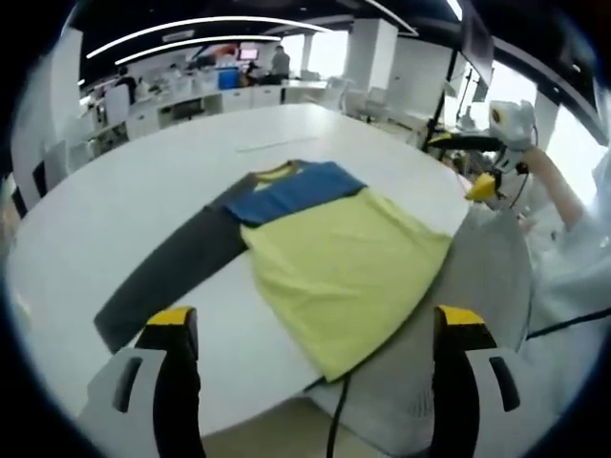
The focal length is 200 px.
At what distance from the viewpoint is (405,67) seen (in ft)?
10.928

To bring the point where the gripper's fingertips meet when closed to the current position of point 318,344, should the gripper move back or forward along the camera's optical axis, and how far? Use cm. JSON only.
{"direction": "forward", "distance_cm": 9.2}

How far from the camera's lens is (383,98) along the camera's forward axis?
3.235m

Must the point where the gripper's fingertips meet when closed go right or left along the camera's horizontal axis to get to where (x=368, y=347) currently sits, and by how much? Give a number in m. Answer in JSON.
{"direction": "right", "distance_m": 0.073}

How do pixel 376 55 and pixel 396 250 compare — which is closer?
pixel 396 250

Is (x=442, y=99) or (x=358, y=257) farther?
(x=442, y=99)

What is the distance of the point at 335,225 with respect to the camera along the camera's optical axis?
375mm

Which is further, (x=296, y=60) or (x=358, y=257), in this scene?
(x=296, y=60)

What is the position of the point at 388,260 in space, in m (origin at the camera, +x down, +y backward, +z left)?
(0.064, -0.328, -0.127)

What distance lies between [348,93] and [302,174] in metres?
3.273

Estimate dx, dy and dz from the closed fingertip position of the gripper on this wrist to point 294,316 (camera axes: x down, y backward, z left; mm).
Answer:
(69, -118, 23)

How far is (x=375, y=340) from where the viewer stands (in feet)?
0.741

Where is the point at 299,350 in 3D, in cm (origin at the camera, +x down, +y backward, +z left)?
(15.3, -21.0, 1.8)

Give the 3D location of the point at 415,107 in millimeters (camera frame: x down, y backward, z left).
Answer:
(-2705, -3699, -2363)

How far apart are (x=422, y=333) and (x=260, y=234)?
30.5 cm

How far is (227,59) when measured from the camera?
11.841ft

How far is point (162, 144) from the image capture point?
0.607m

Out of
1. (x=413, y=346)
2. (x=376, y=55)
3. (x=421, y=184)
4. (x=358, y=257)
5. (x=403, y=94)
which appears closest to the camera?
(x=413, y=346)

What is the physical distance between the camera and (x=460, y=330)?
67 mm

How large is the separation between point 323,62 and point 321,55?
0.251m

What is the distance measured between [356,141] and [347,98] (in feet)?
9.602

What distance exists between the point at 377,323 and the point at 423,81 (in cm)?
507.6

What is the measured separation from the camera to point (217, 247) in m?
0.305

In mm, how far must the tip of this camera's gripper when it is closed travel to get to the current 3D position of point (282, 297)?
148

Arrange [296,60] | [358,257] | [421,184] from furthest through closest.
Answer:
[296,60] > [421,184] > [358,257]

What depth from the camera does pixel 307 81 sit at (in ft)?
11.301

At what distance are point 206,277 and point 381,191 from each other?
431 mm
